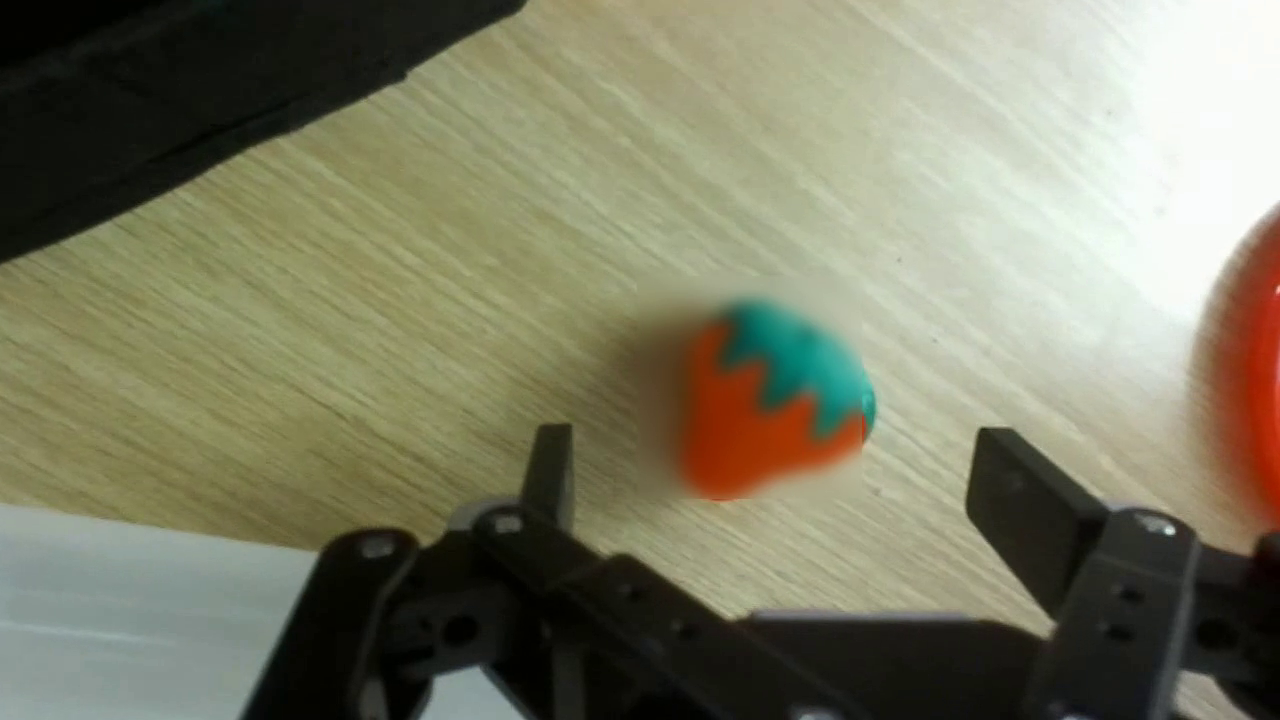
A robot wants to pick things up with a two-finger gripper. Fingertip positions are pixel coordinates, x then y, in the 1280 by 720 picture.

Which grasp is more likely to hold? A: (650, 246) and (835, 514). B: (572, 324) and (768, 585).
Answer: A

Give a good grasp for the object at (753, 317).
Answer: [[684, 536], [784, 270]]

